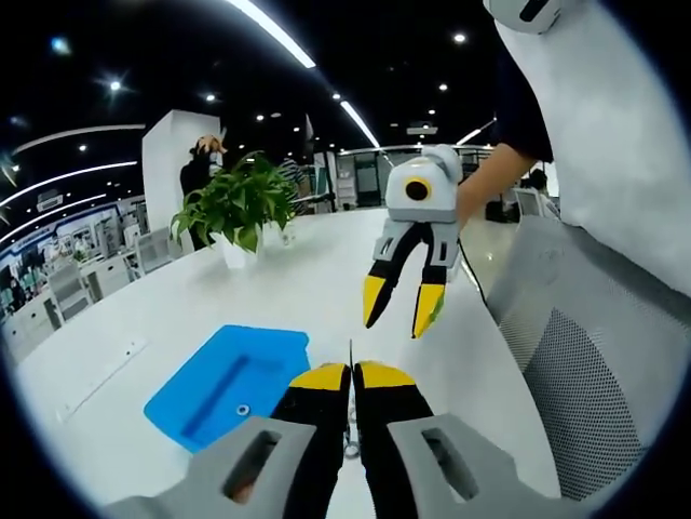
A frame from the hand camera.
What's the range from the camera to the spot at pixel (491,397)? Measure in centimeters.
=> 16.2
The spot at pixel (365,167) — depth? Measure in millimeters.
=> 5281
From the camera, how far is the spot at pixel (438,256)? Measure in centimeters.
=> 20.8
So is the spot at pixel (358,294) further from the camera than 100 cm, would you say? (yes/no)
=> No
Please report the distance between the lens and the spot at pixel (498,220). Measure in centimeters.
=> 434.0
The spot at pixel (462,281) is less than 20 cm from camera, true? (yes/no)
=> No
